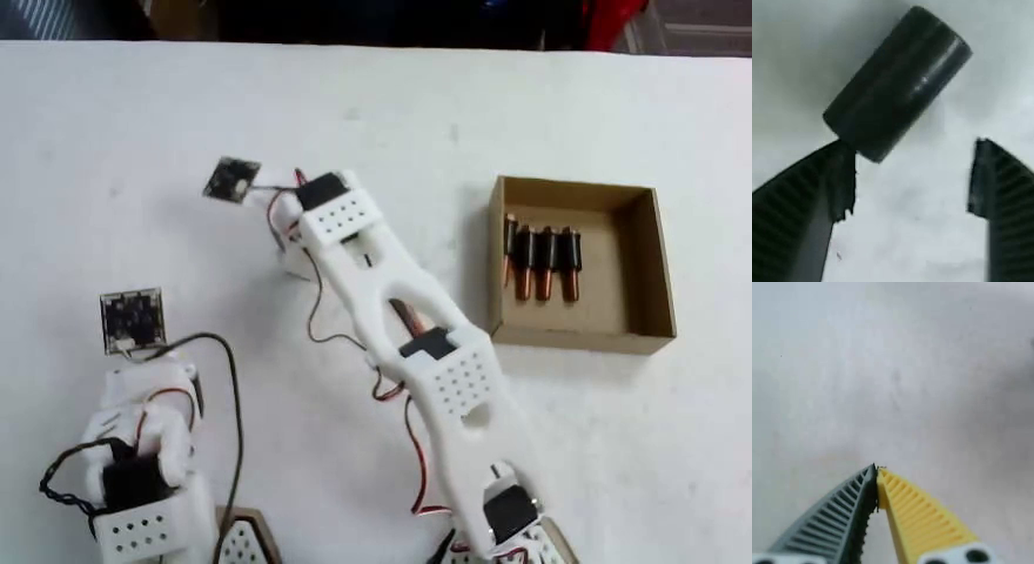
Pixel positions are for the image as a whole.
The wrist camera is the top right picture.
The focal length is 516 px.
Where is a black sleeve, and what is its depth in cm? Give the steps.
Location: (896, 83)
Edges: (846, 143), (946, 25)
Span in pixels = √((946 − 846)² + (143 − 25)²) = 155 px
Physical span ≈ 3.4 cm
Distance from the camera = focal length × physical span ÷ span in pixels = 516 × 3.4 ÷ 155 = 11.3 cm
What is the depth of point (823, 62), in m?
0.12
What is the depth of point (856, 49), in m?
0.12
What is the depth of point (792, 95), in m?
0.12
